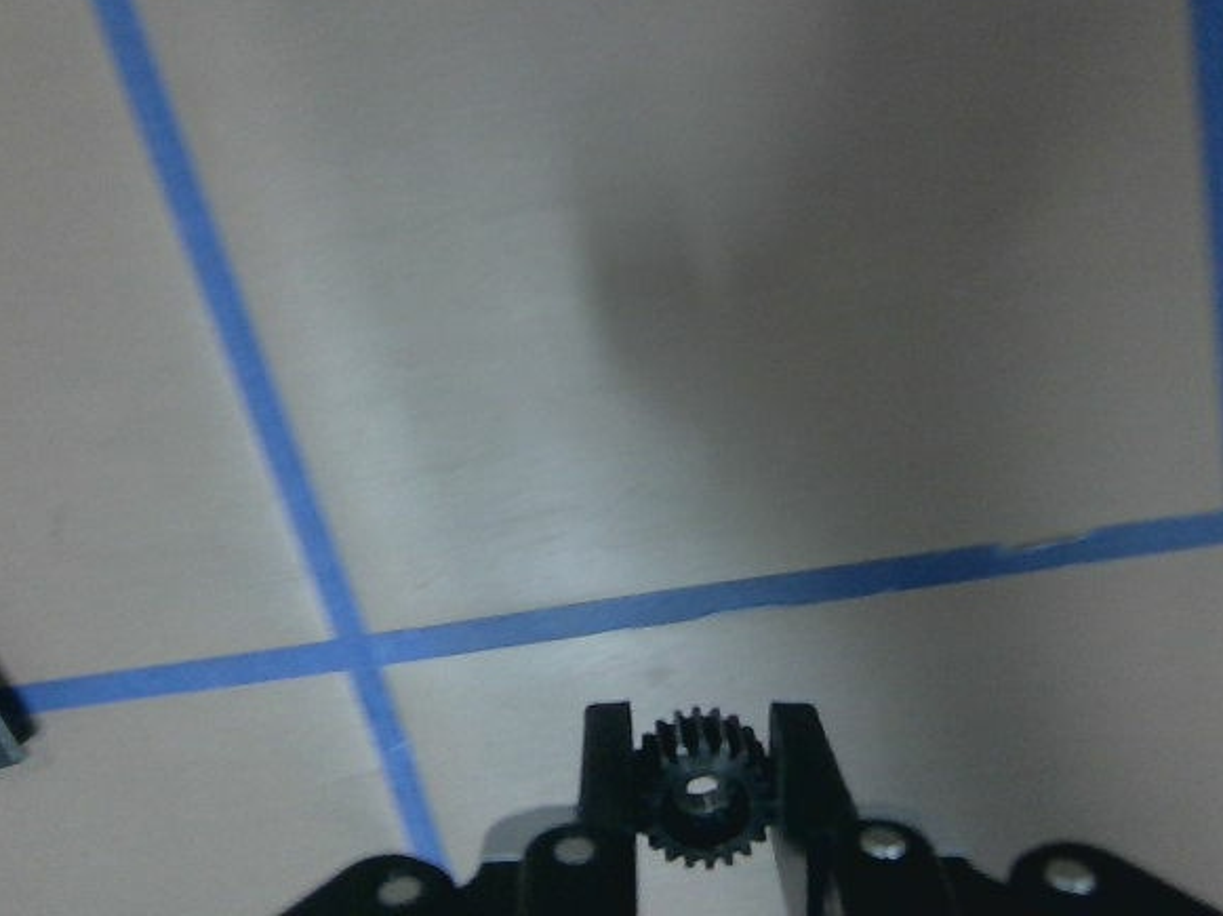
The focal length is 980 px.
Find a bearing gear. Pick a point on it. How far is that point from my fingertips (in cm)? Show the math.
Where the fingertips would meet: at (700, 764), depth ≈ 16.0 cm
Bearing gear: at (706, 773), depth ≈ 13.7 cm
Forward = object depth - fingertip depth = 13.7 - 16.0 = -2.3 cm
Right of the fingertips ≈ -0.1 cm
Down from the fingertips ≈ -0.7 cm
Straight-line distance = sqrt(forward^2 + right^2 + down^2) = sqrt((-2.3)^2 + (-0.1)^2 + (-0.7)^2) = 2.4 cm
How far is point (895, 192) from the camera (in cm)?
22.6
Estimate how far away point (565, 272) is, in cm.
23.6
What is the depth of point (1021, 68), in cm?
21.6
